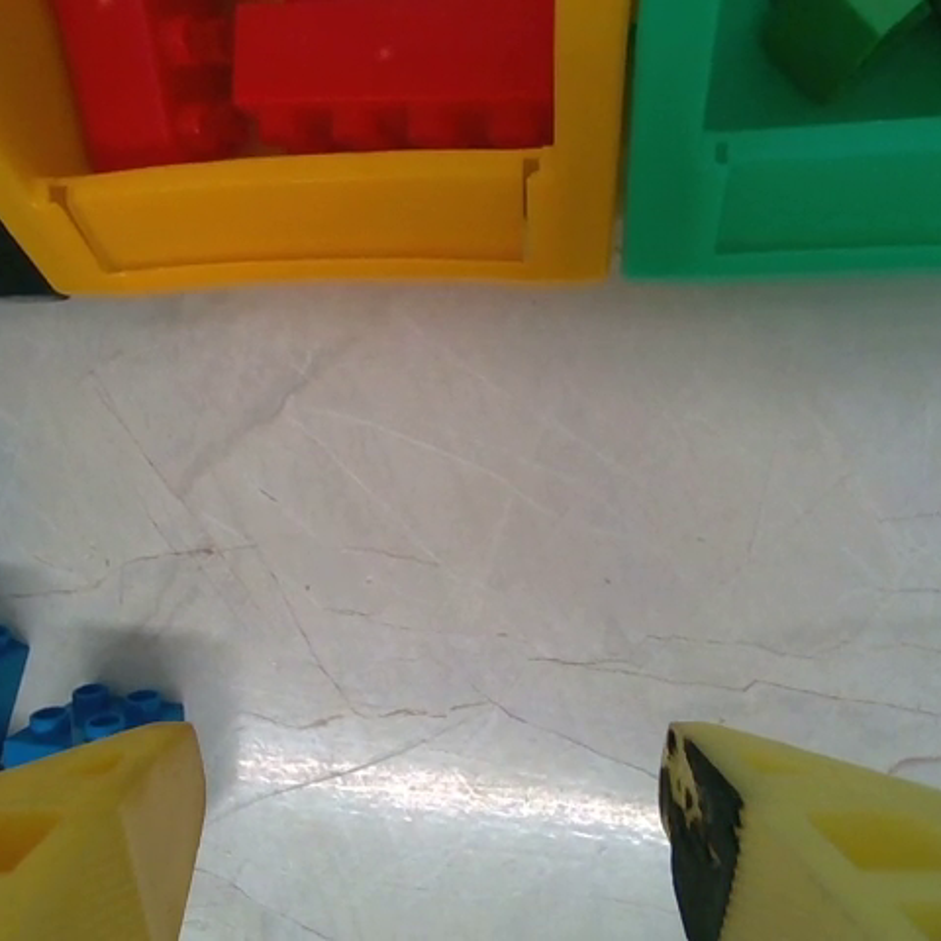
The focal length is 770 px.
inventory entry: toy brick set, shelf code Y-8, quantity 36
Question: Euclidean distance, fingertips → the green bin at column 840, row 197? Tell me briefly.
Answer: The fingertips are 109 millimetres from the green bin at column 840, row 197.

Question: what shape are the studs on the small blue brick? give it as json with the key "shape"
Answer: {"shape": "round"}

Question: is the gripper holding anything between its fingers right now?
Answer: no, it's empty

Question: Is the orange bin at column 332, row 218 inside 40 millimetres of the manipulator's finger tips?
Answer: No.

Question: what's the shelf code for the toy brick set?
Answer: Y-8

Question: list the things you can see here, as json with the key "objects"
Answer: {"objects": ["yellow bin", "green bin", "red bricks", "green block", "blue bricks", "gripper fingers", "scratched pale surface"]}

